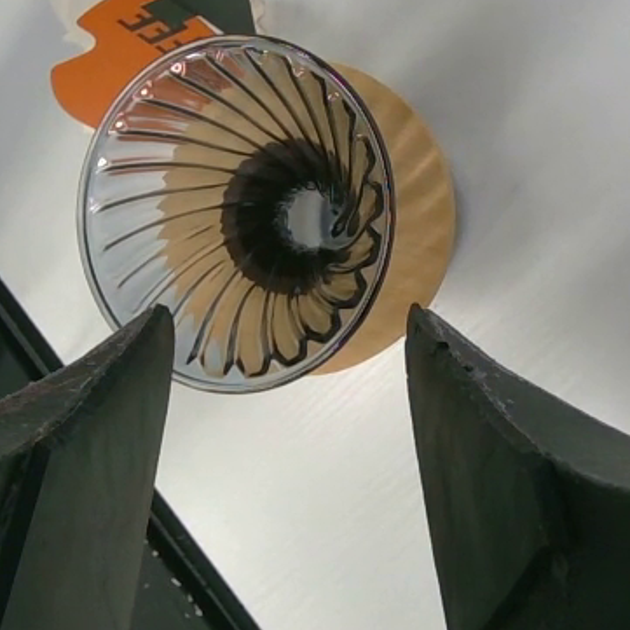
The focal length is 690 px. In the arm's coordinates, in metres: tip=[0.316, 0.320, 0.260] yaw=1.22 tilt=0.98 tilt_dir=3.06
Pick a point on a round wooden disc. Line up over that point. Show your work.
Round wooden disc: pixel (421, 241)
Spot straight below the gripper: (363, 308)
Gap right in the picture ≈ 0.008 m
Gap up in the picture ≈ 0.022 m
Picture right, in the arm's axes = (cos(yaw), sin(yaw)) = (cos(1.22), sin(1.22)) = (0.344, 0.939)
Picture up, in the arm's axes = (-sin(yaw), cos(yaw)) = (-0.939, 0.344)
Move = gap right * picture right + gap up * picture up = 0.008 * (0.344, 0.939) + 0.022 * (-0.939, 0.344) = (-0.018, 0.015) m
Target = tip + move = (0.316, 0.320) + (-0.018, 0.015) = (0.298, 0.335) m
Distance to move = sqrt((-0.018)^2 + 0.015^2) = 0.023 m
Already lined up (within 0.02 m)? 0.023 >= 0.02, so no
